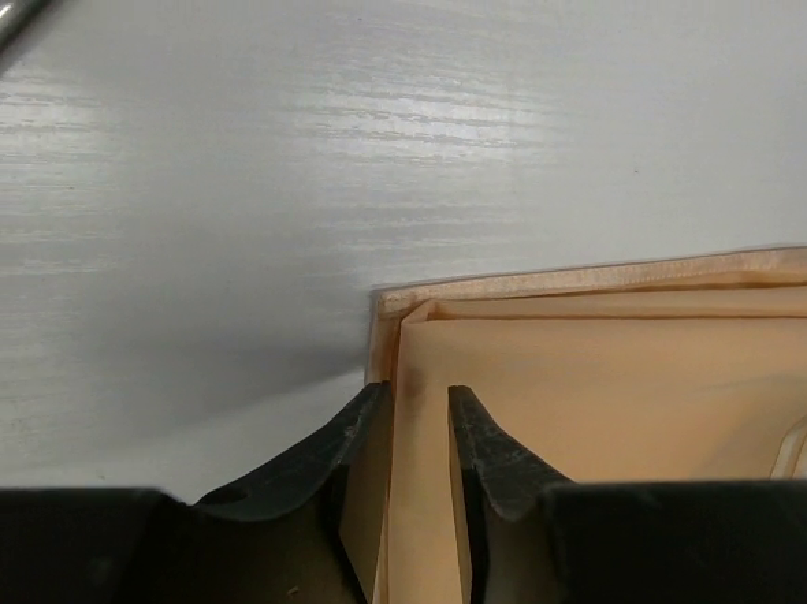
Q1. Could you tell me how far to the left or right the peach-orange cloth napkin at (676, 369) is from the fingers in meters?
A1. Right by 0.099 meters.

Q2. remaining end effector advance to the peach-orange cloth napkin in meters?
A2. Roughly 0.039 meters.

